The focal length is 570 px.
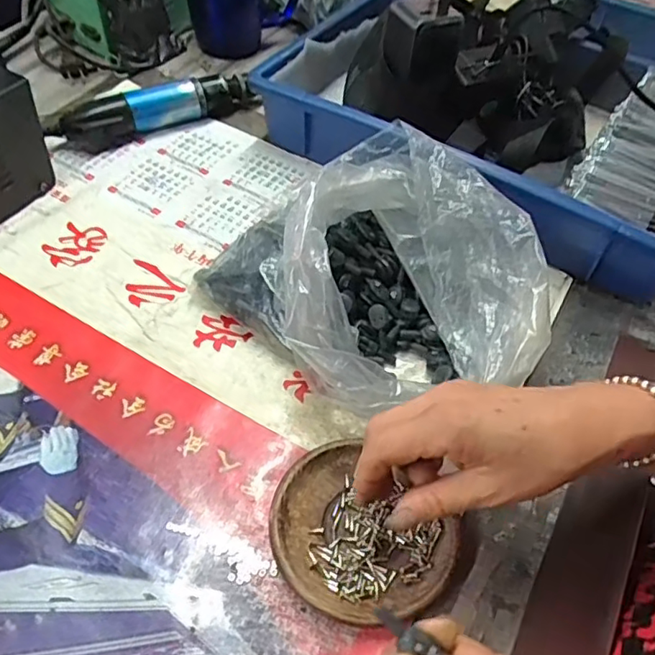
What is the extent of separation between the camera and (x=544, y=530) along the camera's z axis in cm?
36.6

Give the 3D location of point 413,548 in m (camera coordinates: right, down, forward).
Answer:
(0.053, 0.137, 0.348)

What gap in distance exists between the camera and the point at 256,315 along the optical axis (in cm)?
43.6

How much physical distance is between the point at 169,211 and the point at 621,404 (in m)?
0.410

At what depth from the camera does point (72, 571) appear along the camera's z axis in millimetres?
342

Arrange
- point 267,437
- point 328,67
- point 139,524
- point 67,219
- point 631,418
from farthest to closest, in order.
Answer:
point 328,67, point 67,219, point 267,437, point 139,524, point 631,418

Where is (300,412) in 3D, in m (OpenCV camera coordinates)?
(-0.019, 0.062, 0.417)

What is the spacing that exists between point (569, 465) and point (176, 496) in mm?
243

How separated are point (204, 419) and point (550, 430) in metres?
0.236

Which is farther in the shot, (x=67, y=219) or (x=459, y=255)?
(x=67, y=219)

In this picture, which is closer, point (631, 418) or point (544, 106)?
point (631, 418)

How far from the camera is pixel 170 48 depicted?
67.8 cm

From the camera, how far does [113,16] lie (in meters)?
0.616

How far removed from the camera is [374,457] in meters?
0.305

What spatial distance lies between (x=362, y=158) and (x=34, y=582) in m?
0.372

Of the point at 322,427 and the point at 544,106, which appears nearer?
the point at 322,427

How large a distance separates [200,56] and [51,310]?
38.5cm

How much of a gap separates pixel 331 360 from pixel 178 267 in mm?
192

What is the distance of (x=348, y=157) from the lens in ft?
1.496

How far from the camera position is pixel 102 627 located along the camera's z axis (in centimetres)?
32.5

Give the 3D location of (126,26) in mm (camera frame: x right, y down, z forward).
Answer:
(-215, -322, 625)

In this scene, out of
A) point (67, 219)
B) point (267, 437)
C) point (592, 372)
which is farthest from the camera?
point (67, 219)

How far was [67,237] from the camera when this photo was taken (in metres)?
0.506
